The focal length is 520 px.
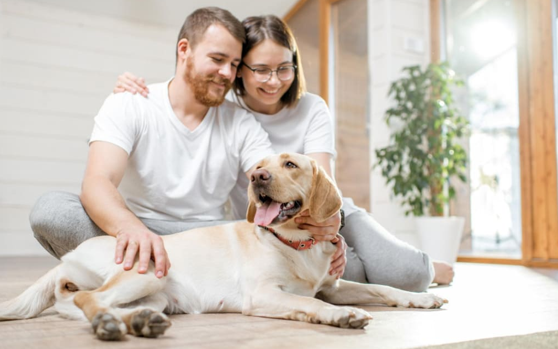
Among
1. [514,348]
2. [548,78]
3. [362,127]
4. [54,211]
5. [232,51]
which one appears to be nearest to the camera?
[514,348]

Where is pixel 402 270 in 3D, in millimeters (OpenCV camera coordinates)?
(549, 430, 2299)

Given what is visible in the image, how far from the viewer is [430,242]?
4229mm

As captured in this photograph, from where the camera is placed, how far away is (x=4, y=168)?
5.70 meters

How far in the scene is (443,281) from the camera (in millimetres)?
2758

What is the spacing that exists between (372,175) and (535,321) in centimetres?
353

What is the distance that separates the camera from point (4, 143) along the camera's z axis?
571cm

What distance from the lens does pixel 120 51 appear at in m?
6.43

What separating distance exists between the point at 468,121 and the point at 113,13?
4.36 m

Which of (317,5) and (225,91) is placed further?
(317,5)

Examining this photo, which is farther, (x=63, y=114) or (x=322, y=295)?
(x=63, y=114)

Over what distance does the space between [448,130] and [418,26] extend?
1.30 metres

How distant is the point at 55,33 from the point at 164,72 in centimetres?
136

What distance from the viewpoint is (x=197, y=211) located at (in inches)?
92.6

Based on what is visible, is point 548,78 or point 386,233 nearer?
point 386,233

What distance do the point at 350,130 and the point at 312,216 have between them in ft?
13.0

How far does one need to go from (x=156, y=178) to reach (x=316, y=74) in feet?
13.8

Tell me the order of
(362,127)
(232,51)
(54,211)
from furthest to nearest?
(362,127) → (232,51) → (54,211)

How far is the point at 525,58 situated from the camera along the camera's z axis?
4462 millimetres

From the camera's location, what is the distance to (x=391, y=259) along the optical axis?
232cm

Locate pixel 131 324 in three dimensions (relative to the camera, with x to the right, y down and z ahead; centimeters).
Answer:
(-37, 38, 129)

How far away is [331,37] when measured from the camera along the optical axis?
5951mm

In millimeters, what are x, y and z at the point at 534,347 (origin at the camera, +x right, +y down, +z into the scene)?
(600, 406, 1209)
